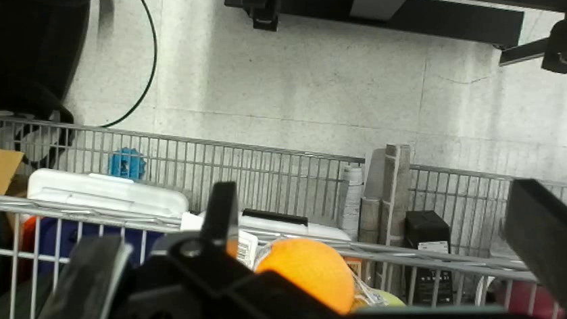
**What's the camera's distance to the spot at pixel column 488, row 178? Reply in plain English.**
From the viewpoint of this photo, the spot at pixel column 488, row 178 is 1024 mm away.

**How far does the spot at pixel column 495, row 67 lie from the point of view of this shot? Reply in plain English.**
Judging by eye, the spot at pixel column 495, row 67 is 1077 mm from the camera.

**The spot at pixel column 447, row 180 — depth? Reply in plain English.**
From the viewpoint of this photo, the spot at pixel column 447, row 180 is 1036 mm away.

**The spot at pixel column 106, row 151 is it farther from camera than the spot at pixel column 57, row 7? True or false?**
true

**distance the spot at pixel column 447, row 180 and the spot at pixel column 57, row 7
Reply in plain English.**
The distance of the spot at pixel column 447, row 180 from the spot at pixel column 57, row 7 is about 869 mm.

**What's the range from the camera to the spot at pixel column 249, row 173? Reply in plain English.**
Relative to the camera, the spot at pixel column 249, row 173 sits at a depth of 1113 mm.

